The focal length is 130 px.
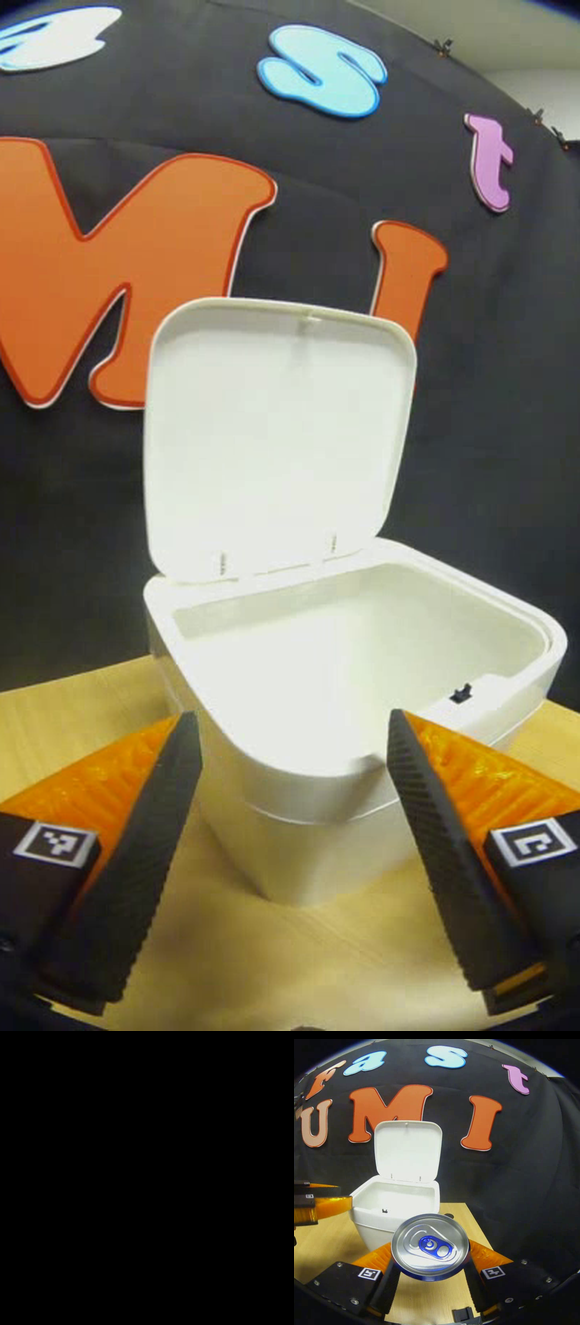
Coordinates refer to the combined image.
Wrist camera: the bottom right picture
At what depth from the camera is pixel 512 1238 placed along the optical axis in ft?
2.091

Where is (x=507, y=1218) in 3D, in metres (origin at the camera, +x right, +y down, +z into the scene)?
(0.436, 0.250, 0.672)

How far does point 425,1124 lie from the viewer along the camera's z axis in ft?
0.981

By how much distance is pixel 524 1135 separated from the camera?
1.659 feet

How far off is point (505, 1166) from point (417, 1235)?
2.088 ft

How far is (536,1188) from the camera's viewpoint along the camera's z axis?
1.731ft

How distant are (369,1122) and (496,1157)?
0.585m

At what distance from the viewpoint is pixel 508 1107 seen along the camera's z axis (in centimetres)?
42.6

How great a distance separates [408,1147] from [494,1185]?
1.713ft

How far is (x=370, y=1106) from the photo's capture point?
36.7 cm

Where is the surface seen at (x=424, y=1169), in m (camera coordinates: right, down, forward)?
(-0.036, -0.040, 0.360)

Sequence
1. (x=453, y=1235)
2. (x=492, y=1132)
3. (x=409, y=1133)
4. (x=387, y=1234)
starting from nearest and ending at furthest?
(x=453, y=1235), (x=387, y=1234), (x=409, y=1133), (x=492, y=1132)

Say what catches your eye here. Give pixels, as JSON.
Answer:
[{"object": "black cloth wall", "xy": [552, 1170]}, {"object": "bin", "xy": [394, 1209]}]

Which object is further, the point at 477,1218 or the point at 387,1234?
the point at 477,1218

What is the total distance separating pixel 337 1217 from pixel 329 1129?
0.463 meters

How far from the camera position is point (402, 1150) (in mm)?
336

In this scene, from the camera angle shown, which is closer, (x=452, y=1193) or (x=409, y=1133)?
(x=409, y=1133)

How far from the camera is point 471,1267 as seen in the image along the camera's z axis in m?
0.080
